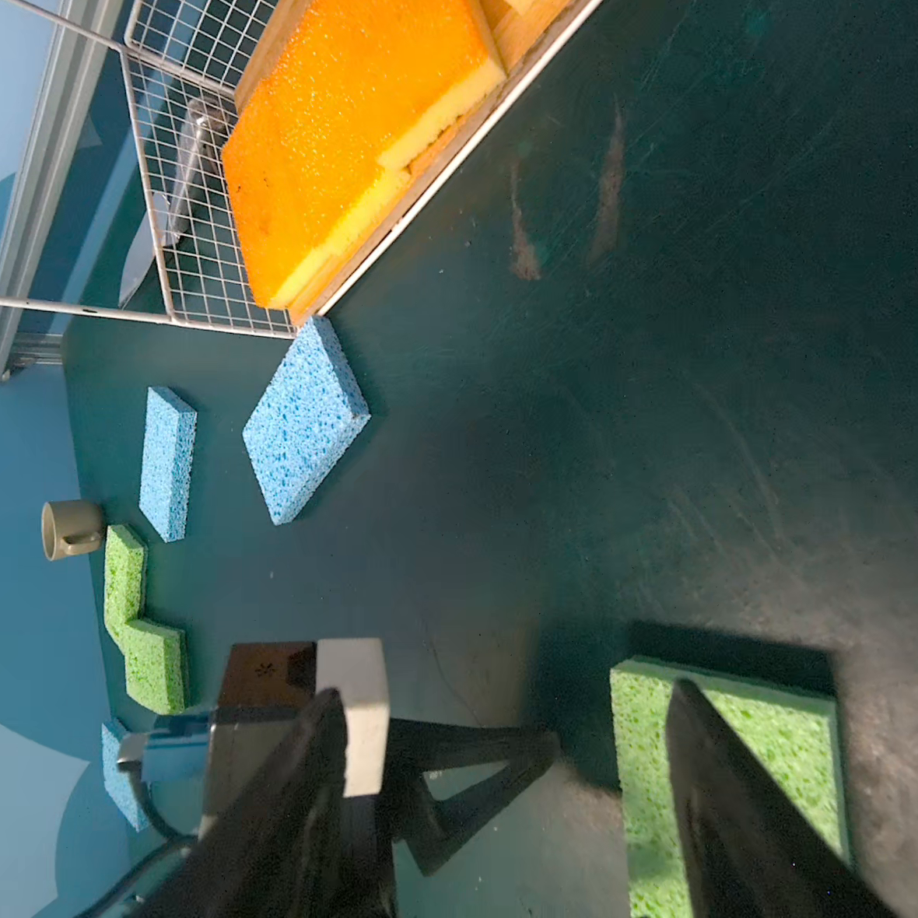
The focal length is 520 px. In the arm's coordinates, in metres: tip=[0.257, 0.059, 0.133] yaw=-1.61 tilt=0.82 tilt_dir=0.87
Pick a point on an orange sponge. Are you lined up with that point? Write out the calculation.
Orange sponge: pixel (390, 64)
Going straight down, the gripper lands at: (711, 557)
Error right in the image ≈ -0.134 m
Error up in the image ≈ 0.202 m
Image right, in the arm's axes = (cos(yaw), sin(yaw)) = (cos(-1.61), sin(-1.61)) = (-0.039, -0.999)
Image up, in the arm's axes = (-sin(yaw), cos(yaw)) = (0.999, -0.039)
Move = error right × image right + error up × image up = -0.134 × (-0.039, -0.999) + 0.202 × (0.999, -0.039) = (0.207, 0.126) m
New position = tip + move = (0.257, 0.059) + (0.207, 0.126) = (0.464, 0.185) m
Length of the move = √(0.207² + 0.126²) = 0.242 m
Lined up (within 0.02 m)? 0.242 ≥ 0.02, so no
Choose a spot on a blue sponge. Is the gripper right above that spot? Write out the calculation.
Blue sponge: pixel (312, 414)
Going straight down, the gripper lands at: (711, 557)
Error right in the image ≈ -0.241 m
Error up in the image ≈ 0.049 m
Image right, in the arm's axes = (cos(yaw), sin(yaw)) = (cos(-1.61), sin(-1.61)) = (-0.039, -0.999)
Image up, in the arm's axes = (-sin(yaw), cos(yaw)) = (0.999, -0.039)
Move = error right × image right + error up × image up = -0.241 × (-0.039, -0.999) + 0.049 × (0.999, -0.039) = (0.058, 0.239) m
New position = tip + move = (0.257, 0.059) + (0.058, 0.239) = (0.315, 0.298) m
Length of the move = √(0.058² + 0.239²) = 0.246 m
Lined up (within 0.02 m)? 0.246 ≥ 0.02, so no
